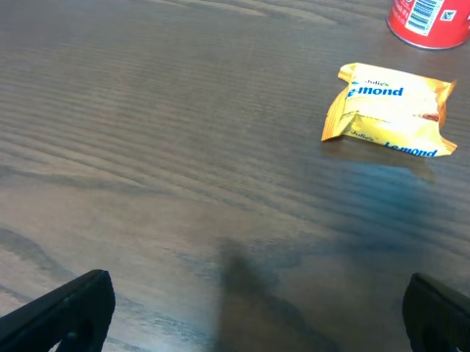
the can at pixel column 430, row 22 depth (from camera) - 22.6 cm.
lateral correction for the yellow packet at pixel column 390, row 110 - Right.
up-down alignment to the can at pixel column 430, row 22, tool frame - Up by 7.2 cm.
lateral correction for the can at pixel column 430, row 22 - Right by 12.6 cm.
